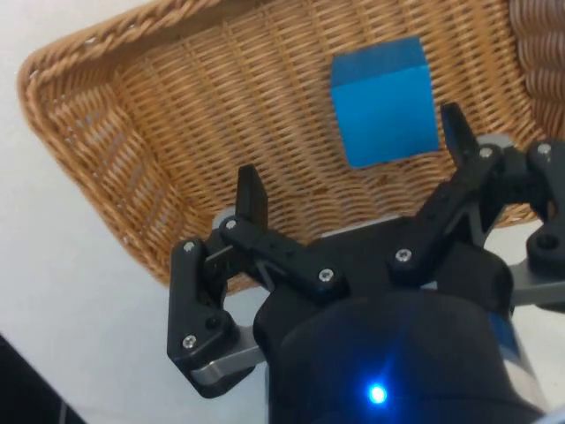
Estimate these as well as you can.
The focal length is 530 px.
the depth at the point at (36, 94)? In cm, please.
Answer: 29.8
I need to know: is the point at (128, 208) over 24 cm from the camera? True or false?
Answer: true
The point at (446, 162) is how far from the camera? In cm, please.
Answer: 35.0
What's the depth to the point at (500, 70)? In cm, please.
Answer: 31.8
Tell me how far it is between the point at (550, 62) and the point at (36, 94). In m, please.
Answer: 0.278
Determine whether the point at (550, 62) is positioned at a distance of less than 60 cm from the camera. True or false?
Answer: true
